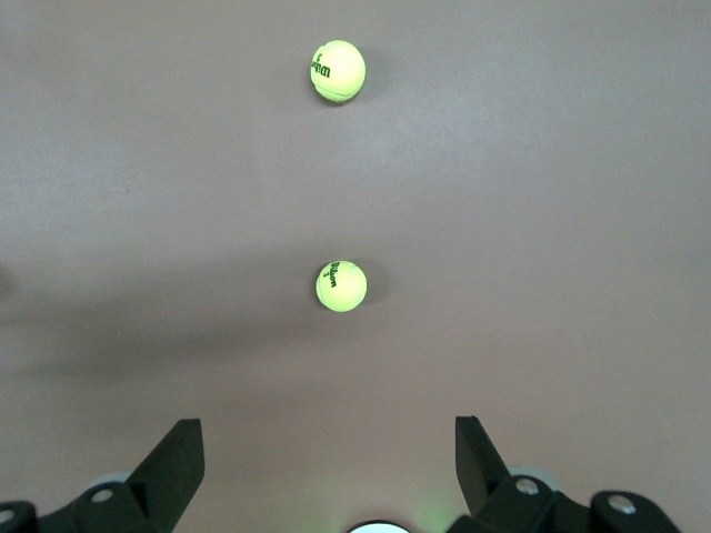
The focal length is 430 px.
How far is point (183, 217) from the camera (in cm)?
60.3
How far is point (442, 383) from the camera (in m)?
0.65
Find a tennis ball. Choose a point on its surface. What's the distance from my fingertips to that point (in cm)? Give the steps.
Where the fingertips would meet: pixel (329, 424), depth: about 16.4 cm
Tennis ball: pixel (337, 63), depth: about 50.6 cm
Forward = object depth - fingertip depth = 50.6 - 16.4 = 34.2 cm
Right of the fingertips: about -1.4 cm
Down from the fingertips: about -30.2 cm
Straight-line distance = sqrt(forward^2 + right^2 + down^2) = sqrt(34.2^2 + (-1.4)^2 + (-30.2)^2) = 45.6 cm
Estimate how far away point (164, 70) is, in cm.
56.4
